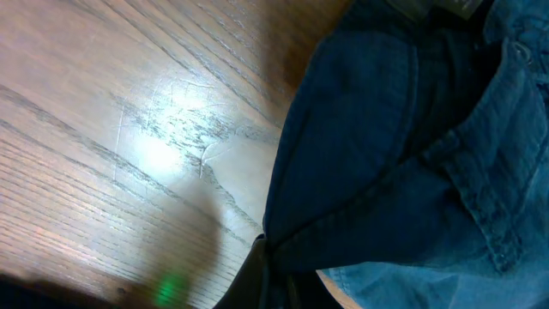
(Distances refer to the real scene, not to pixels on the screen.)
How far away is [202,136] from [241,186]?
43 millimetres

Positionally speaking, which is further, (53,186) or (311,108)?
(53,186)

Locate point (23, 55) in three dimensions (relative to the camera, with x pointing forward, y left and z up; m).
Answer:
(0.147, 0.135, 0.053)

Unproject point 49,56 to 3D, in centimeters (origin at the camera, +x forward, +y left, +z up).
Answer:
(14.8, 12.2, 5.3)

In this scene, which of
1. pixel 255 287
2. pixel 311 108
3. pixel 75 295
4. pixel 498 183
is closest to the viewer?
pixel 255 287

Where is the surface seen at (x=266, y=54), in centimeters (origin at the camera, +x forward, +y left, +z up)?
(15.6, 0.6, 5.6)

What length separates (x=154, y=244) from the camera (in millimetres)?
199

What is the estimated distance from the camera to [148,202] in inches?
7.33

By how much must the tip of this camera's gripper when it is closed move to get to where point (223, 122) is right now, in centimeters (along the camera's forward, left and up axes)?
(7.4, 3.1, 5.4)

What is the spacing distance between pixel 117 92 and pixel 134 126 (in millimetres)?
21

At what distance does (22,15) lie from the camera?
140mm

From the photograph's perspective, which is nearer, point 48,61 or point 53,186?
point 48,61

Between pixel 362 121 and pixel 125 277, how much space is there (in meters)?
0.203

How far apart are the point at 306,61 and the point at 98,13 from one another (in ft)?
0.368

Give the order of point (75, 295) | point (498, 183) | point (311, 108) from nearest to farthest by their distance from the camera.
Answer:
1. point (311, 108)
2. point (498, 183)
3. point (75, 295)

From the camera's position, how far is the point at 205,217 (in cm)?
19.4

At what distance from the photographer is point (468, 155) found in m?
0.157

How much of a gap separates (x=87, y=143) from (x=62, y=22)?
2.63 inches

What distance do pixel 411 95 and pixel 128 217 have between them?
0.195 metres

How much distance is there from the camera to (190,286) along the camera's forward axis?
0.710 feet

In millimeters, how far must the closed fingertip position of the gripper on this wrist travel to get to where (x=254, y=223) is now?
105

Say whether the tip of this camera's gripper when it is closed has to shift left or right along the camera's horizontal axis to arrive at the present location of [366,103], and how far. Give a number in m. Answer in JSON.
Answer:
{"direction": "right", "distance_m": 0.049}

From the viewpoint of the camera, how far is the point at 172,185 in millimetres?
183

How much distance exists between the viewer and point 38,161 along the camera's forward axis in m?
0.170

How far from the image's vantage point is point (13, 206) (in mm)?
180

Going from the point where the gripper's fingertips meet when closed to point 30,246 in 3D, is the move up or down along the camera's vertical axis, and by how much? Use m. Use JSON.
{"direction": "down", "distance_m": 0.030}
